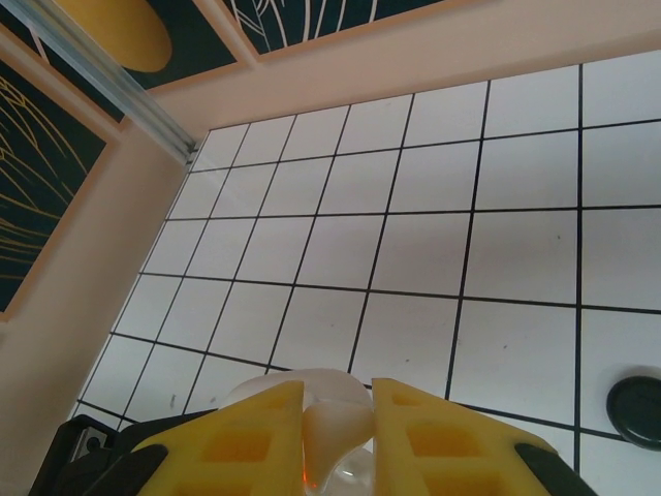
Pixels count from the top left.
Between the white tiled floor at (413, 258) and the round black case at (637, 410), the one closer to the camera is the round black case.
